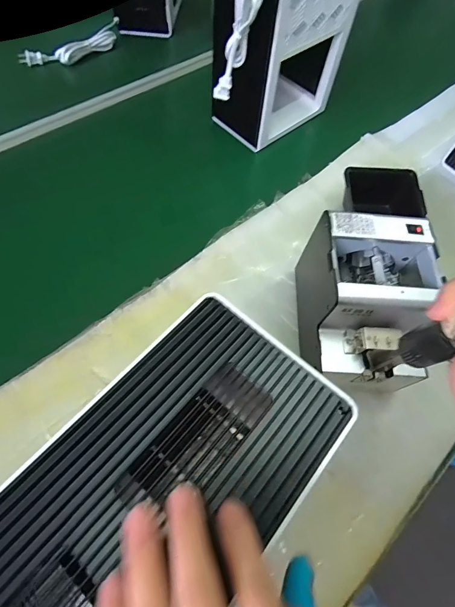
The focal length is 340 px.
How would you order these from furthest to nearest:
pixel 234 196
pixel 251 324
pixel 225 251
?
pixel 234 196 → pixel 225 251 → pixel 251 324

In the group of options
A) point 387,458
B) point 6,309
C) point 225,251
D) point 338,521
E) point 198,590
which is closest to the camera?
point 198,590

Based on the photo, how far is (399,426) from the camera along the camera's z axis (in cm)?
43.2

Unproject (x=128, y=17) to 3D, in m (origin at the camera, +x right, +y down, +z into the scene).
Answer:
(-0.241, -0.694, 0.824)

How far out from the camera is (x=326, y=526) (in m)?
0.373

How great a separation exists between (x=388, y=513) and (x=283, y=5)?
26.07 inches

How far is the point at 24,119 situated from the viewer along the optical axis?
42.40 inches

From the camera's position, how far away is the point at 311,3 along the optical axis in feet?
1.637

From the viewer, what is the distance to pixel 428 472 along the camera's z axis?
0.410 meters

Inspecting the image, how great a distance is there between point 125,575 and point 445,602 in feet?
2.204

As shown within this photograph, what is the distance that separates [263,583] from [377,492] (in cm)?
30.9

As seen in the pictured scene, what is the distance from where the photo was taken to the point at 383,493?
1.329 feet

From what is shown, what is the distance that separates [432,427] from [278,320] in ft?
0.755

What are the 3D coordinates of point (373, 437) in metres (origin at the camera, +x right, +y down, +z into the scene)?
(0.185, 0.170, 0.433)

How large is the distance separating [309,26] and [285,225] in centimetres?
30.5

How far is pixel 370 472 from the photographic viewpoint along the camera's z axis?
41.5 cm

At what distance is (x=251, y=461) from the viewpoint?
215 millimetres

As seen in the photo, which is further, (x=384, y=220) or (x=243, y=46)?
(x=243, y=46)

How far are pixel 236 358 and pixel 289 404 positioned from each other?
0.049m

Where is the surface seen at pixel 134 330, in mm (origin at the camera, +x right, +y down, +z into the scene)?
(-123, 36, 449)

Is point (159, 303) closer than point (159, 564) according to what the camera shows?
No

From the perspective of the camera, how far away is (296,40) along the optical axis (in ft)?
1.729

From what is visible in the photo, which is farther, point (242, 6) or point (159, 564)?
point (242, 6)
